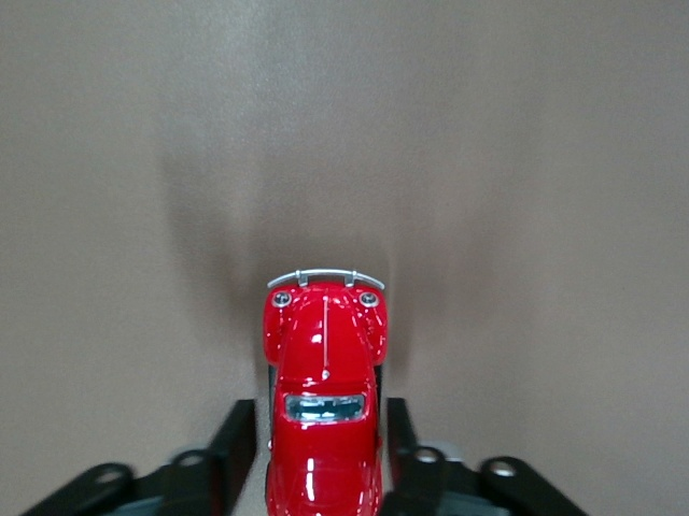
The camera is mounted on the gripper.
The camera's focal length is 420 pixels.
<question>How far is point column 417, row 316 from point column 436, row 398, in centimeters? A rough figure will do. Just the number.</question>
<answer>4</answer>
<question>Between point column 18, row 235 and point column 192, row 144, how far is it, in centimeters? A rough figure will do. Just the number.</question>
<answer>7</answer>
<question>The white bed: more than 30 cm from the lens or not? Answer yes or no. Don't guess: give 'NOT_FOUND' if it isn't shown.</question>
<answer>NOT_FOUND</answer>
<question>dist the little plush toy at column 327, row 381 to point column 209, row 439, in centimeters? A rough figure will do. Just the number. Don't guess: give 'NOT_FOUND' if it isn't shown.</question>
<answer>NOT_FOUND</answer>
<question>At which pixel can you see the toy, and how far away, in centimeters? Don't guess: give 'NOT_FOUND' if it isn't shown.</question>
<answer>column 323, row 377, 13 cm</answer>
